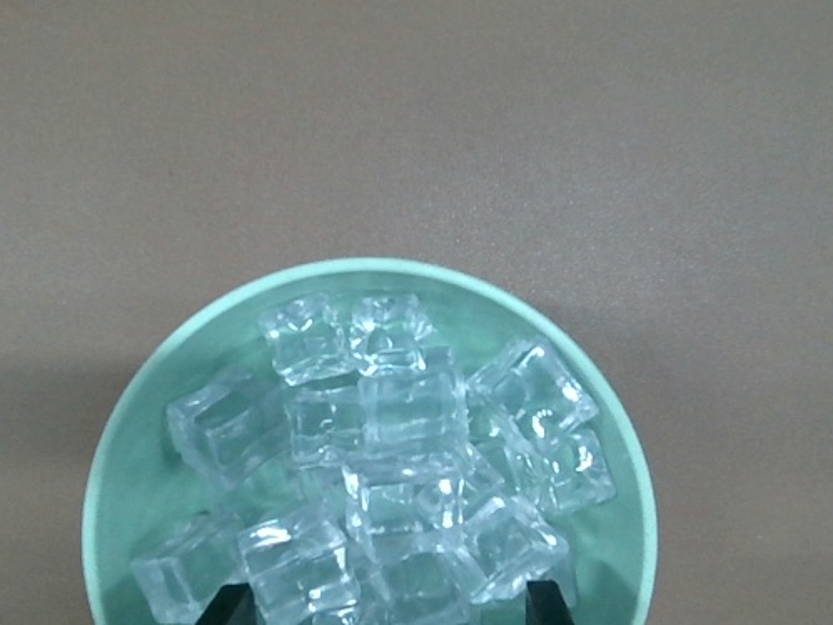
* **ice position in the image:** (388, 505)
